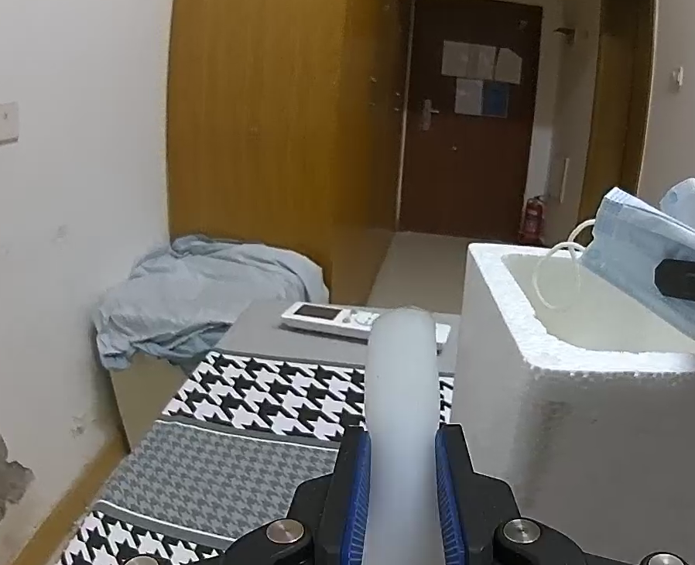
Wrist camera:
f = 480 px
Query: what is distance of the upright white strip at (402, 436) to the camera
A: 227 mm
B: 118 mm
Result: B
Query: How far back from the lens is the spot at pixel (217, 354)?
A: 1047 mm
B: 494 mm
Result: B
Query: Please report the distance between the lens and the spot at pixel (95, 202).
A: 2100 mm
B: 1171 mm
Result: B
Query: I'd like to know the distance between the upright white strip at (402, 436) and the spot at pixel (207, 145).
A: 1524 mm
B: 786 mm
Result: A
